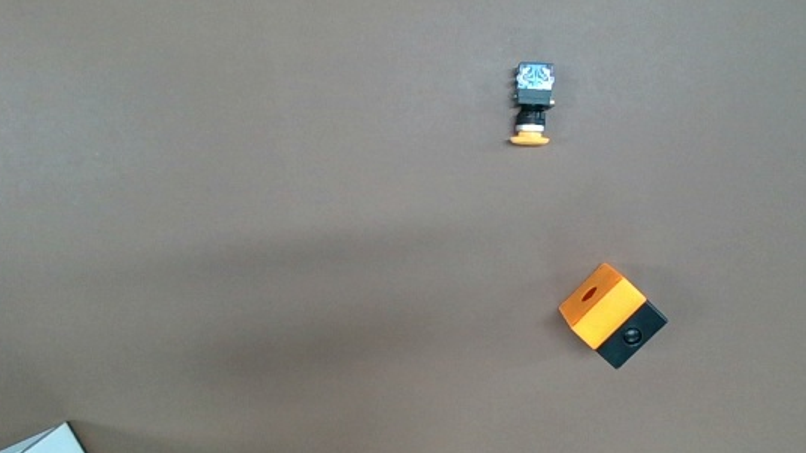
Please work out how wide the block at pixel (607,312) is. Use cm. 8.8
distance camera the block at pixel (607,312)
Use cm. 56.1
